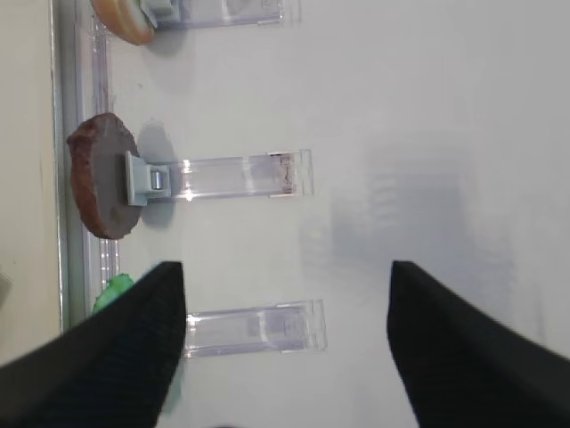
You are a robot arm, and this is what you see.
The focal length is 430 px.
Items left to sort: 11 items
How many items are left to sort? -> There are 11 items left to sort.
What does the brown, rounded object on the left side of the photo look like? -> It looks like a toy burger patty.
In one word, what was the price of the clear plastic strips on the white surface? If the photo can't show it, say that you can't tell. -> Unknown
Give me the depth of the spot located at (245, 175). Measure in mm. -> Approximately 361 mm.
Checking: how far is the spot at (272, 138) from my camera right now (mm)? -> It's about 362 mm away.
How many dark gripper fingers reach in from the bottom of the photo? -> Two fingers
